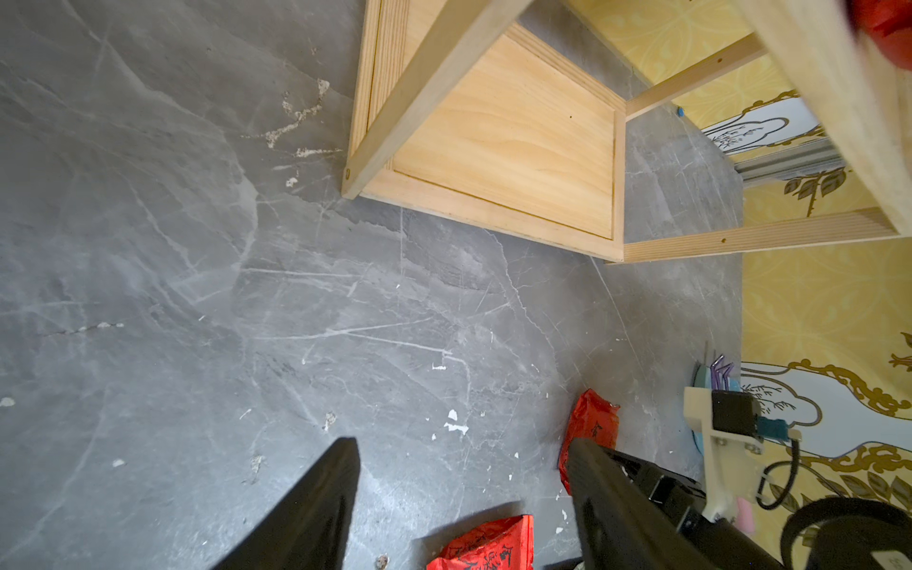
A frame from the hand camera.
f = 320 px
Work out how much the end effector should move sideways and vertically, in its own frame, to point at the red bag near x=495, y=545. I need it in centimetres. right: 2.9, down: 20.3
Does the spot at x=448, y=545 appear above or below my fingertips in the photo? below
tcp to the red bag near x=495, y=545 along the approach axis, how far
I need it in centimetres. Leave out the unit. 7.2
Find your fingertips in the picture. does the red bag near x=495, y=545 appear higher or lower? lower
